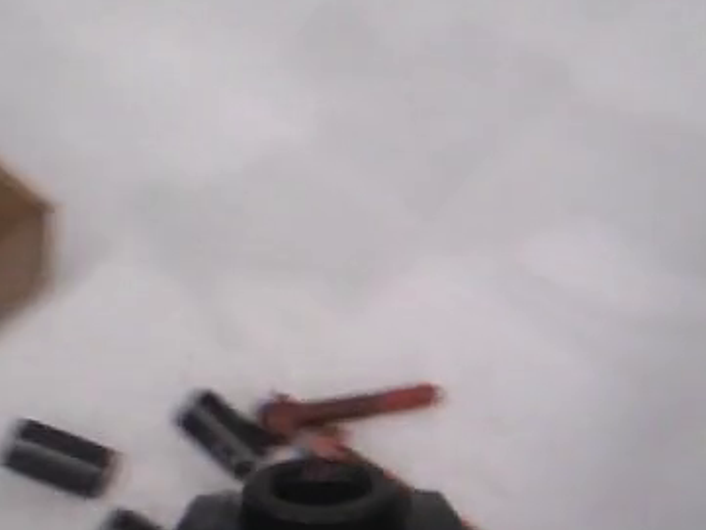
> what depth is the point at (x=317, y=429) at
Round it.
From the viewpoint of this photo, the point at (x=317, y=429) is 35 cm away.
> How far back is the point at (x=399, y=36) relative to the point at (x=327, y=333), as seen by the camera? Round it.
Seen from the camera, the point at (x=399, y=36) lies further off than the point at (x=327, y=333) by about 12 cm.
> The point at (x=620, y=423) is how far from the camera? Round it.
Seen from the camera, the point at (x=620, y=423) lies at a depth of 39 cm.
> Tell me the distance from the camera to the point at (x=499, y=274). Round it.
The depth at the point at (x=499, y=274) is 43 cm.
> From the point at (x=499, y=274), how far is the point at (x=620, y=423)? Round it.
The actual distance between the point at (x=499, y=274) and the point at (x=620, y=423) is close to 8 cm.
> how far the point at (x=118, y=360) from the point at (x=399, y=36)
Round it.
As the crow flies, the point at (x=118, y=360) to the point at (x=399, y=36) is 24 cm.
